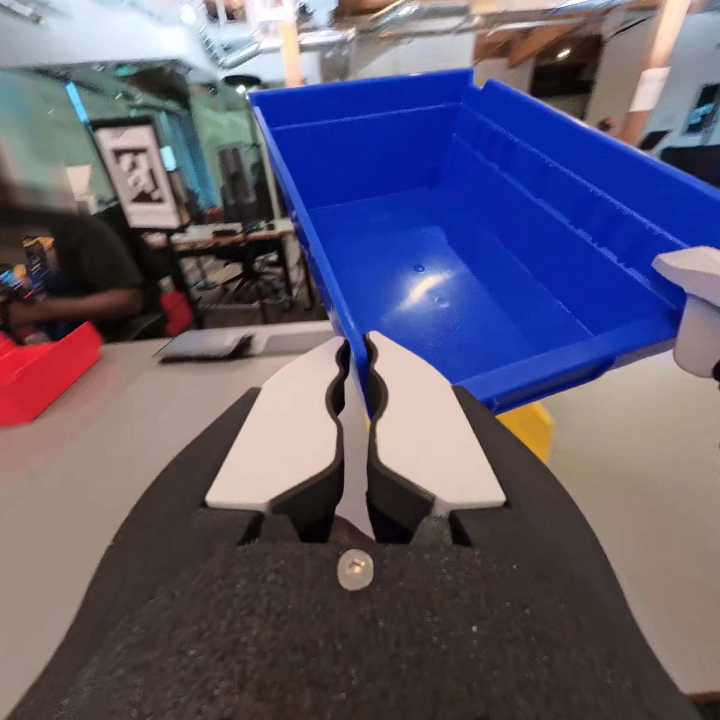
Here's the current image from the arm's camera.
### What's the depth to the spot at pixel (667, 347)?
Approx. 182 mm.

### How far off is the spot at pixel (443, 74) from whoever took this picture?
Approx. 282 mm.

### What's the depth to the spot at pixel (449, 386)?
Approx. 95 mm.

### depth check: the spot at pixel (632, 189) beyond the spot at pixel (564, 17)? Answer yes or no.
No.

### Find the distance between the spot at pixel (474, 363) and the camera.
Approx. 221 mm.

